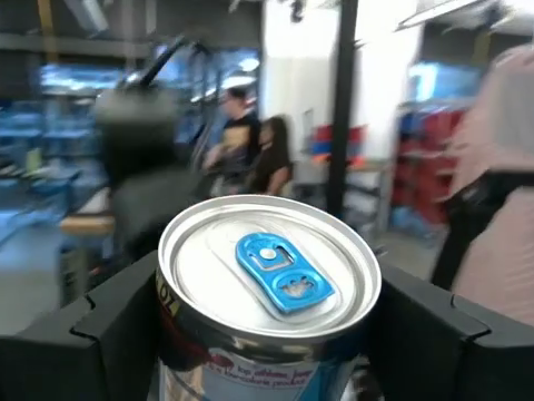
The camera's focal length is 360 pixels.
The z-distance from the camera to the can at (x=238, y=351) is 7.7 centimetres.
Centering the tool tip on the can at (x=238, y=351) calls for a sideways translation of 0.7 centimetres left.
